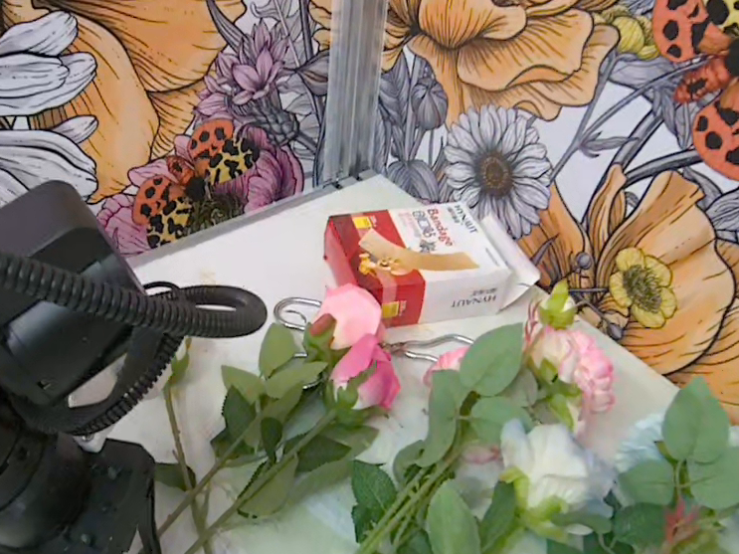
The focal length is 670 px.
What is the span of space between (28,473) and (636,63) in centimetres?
47.9

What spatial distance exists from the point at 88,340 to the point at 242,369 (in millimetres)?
272

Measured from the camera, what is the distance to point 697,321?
21.79 inches

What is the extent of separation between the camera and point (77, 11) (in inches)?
20.29

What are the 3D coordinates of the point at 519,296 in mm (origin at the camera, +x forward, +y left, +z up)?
(618, -127, -20)

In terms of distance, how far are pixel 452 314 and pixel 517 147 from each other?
0.157 m

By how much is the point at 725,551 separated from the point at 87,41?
564 millimetres

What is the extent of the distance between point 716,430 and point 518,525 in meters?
0.132

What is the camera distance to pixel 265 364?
0.517 meters

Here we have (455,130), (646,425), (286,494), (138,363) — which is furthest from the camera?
(455,130)

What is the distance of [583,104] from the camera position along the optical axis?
22.46 inches

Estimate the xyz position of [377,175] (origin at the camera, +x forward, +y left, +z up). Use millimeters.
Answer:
(781, -2, 104)

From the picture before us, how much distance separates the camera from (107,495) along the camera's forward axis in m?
0.297

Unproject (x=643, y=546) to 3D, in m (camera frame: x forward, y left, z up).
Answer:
(0.414, -0.159, -0.152)

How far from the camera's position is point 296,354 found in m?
0.520

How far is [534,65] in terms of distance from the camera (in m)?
0.591

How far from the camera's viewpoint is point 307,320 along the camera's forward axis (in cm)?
56.7

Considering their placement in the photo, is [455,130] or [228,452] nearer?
[228,452]

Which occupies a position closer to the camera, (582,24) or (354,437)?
(354,437)

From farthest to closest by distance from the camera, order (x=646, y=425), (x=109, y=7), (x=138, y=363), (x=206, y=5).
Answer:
(x=206, y=5) > (x=109, y=7) > (x=646, y=425) > (x=138, y=363)

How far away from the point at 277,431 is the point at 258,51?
1.188ft

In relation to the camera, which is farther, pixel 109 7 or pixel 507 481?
pixel 109 7

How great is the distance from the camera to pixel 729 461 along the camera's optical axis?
1.399 ft
